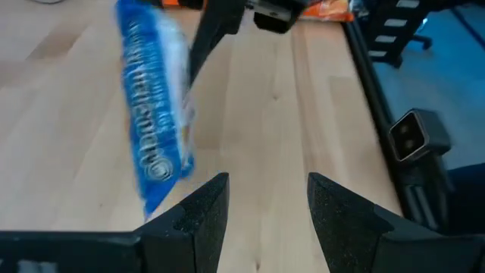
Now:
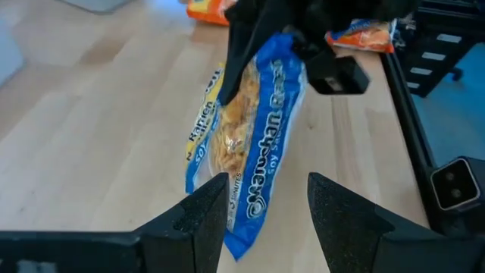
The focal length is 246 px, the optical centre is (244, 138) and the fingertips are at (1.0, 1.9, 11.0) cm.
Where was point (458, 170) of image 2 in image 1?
[410, 122]
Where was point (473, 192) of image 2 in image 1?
[422, 141]
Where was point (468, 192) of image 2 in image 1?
[419, 140]
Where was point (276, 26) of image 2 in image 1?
out of view
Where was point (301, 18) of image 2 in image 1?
out of view
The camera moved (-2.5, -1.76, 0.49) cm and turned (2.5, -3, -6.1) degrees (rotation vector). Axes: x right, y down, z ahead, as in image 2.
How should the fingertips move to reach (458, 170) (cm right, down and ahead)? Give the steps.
Match in image 1: (410, 122)
Lens distortion: small, but the shift is too small to rely on once the turn is undone
Depth by eye ~ 24.2 cm
Right of the camera ~ 21.4 cm
Down from the camera ~ 3.1 cm
Offset = (right, down, depth) - fingertips = (21.4, 3.1, 24.2) - (1.0, 1.9, 11.0) = (20.4, 1.2, 13.2) cm
Would closing now pinch that exact spot? no
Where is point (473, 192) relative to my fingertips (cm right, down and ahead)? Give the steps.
Match in image 1: (422, 141)
Lens distortion: small
Corrected for the turn = (422, 141) rotated by (-2.5, 3, 6.1) degrees = (441, 173)
Disparity in x = 441 - 473 = -32 px
Pixels from centre = 441 - 244 = 197 px
Depth = (focal length * move right - pixels from centre * move ahead) / disparity = (246 * (-2.5) - 197 * 0.49) / (-32) = (-615 - 96.53) / (-32) = -711.53 / (-32) = 22.2 cm
Right of the camera ~ 20.9 cm
Down from the camera ~ 4.9 cm
Offset = (right, down, depth) - fingertips = (20.9, 4.9, 22.2) - (1.0, 1.9, 11.0) = (19.9, 3.0, 11.2) cm
Would closing now pinch that exact spot? no
